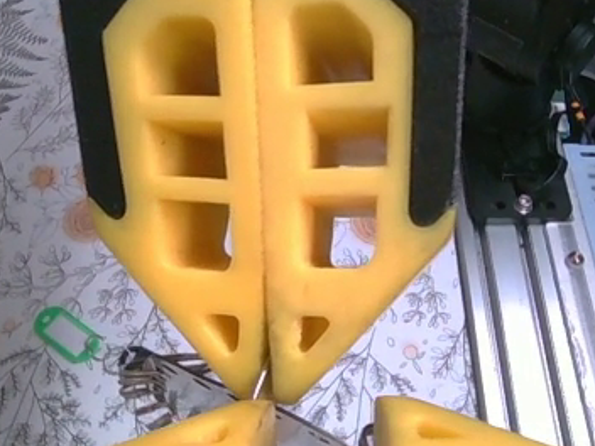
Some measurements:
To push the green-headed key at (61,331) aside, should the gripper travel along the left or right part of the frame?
Left

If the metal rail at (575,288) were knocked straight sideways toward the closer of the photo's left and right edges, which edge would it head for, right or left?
Right

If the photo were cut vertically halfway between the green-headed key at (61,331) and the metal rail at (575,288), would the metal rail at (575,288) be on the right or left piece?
Right

